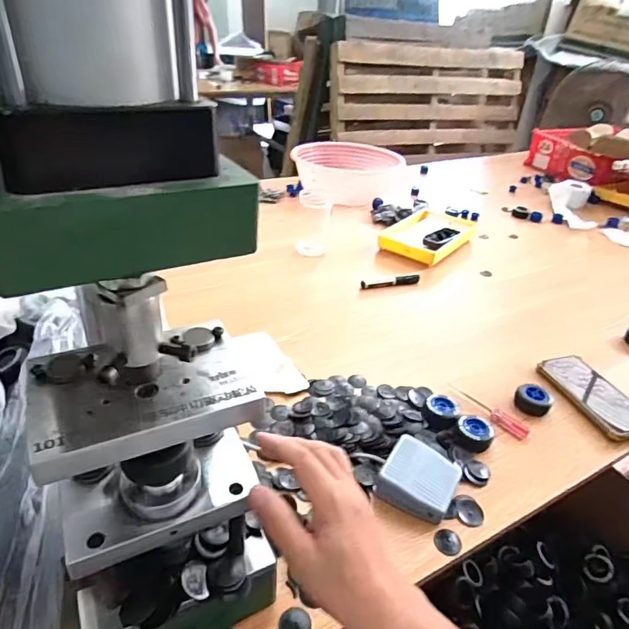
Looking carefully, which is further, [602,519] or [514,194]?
[514,194]

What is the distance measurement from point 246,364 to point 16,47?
57.5cm

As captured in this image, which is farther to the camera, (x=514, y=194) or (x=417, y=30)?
(x=417, y=30)

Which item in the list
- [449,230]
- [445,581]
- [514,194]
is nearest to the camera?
[445,581]

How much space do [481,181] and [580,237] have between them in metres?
0.472

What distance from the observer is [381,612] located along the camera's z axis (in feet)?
0.970

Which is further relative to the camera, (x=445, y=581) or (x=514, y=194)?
(x=514, y=194)

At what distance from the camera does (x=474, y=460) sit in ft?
2.025

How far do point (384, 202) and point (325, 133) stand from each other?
1280mm

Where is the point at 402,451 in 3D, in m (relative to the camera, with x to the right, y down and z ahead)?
(0.107, 0.167, 0.573)

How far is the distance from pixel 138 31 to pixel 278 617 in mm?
462

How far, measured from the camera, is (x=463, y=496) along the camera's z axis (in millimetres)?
568

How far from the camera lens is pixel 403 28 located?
2362 mm

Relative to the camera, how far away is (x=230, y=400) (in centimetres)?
31.0

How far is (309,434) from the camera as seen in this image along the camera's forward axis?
0.619 meters

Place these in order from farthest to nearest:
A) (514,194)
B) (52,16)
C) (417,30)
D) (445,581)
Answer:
(417,30) → (514,194) → (445,581) → (52,16)

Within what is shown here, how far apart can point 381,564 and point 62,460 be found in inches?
8.16

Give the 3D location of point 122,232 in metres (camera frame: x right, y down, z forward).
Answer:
(-0.085, -0.037, 0.209)

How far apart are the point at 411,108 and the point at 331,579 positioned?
8.872 ft

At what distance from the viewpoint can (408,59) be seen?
8.034 feet

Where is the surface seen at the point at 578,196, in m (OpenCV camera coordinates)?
(0.873, -0.390, 1.561)

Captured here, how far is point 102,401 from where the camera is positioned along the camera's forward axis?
29.7 cm

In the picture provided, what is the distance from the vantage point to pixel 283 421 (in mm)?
644
